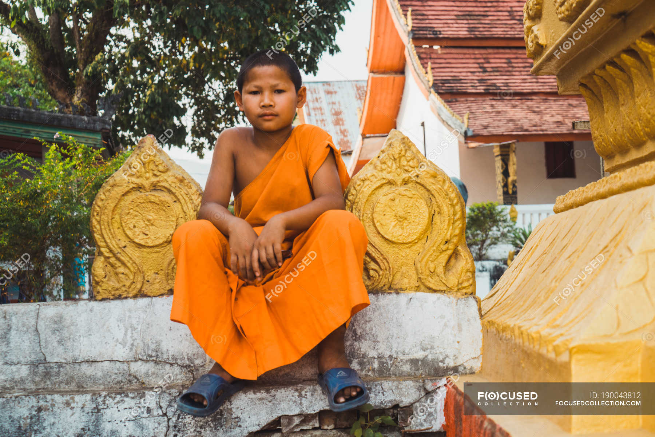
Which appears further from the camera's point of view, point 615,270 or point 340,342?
point 340,342

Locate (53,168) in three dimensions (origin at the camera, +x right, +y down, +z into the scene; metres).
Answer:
(-2.22, -0.40, 4.31)

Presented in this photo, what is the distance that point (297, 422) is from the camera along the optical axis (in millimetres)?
2139

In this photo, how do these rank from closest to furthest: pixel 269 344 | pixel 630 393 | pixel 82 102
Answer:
pixel 630 393 → pixel 269 344 → pixel 82 102

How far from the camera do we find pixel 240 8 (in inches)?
303

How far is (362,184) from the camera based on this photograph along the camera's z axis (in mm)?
2373

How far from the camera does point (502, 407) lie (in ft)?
5.94

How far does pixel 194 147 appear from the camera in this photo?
1078 centimetres

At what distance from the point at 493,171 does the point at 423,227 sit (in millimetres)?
8610

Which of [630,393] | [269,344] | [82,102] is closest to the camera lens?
[630,393]

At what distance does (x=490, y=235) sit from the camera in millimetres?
8531

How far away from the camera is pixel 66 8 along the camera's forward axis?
8312 mm

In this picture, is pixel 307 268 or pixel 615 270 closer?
pixel 615 270

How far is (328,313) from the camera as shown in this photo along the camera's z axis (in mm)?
1954

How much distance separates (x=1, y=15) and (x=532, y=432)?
35.2 ft

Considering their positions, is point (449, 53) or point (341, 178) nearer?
point (341, 178)

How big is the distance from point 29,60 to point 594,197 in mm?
11417

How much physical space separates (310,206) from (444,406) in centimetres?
100

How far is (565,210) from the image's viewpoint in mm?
2330

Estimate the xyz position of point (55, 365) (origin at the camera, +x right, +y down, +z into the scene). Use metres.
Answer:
(-1.16, 0.63, 2.26)

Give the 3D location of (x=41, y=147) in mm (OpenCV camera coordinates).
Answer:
(-3778, -933, 7039)

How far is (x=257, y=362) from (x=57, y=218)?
2.72 m

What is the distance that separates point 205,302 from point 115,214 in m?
0.71
